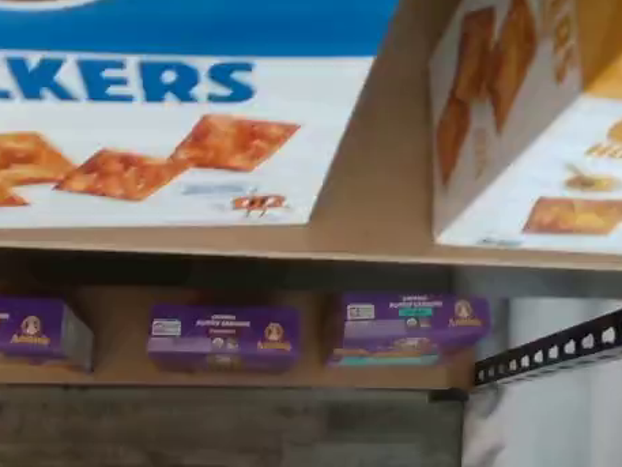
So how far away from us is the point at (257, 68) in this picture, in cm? 18.0 cm.
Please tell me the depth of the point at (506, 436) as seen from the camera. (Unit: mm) 935 mm.
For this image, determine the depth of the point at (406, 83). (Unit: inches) 12.7 in.
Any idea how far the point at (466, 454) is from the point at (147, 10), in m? 0.900 m.
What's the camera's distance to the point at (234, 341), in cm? 73.9 cm.
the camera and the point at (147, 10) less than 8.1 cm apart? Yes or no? No.
